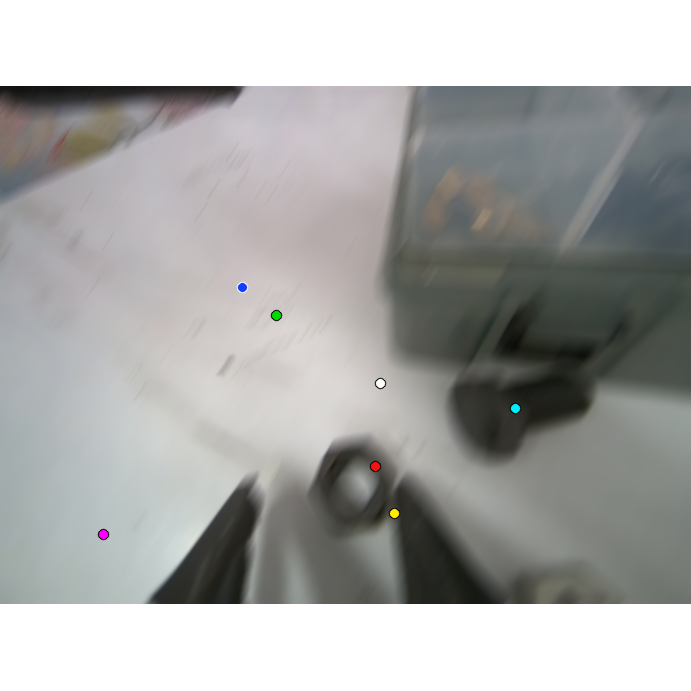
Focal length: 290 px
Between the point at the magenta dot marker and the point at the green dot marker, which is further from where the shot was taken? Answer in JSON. {"result": "point at the green dot marker"}
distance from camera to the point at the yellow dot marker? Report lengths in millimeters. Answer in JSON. {"result_mm": 99}
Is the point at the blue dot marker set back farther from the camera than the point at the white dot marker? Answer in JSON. {"result": true}
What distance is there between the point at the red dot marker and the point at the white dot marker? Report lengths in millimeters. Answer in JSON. {"result_mm": 37}
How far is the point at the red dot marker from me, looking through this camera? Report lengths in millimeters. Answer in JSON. {"result_mm": 96}
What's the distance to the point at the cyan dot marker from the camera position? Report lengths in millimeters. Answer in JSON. {"result_mm": 92}
